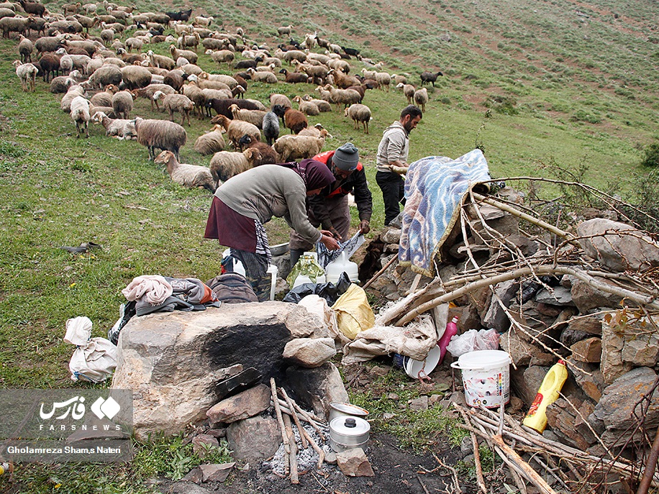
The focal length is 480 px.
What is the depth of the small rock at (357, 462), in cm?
306.8
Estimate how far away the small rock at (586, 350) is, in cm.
345.3
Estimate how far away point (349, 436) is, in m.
3.223
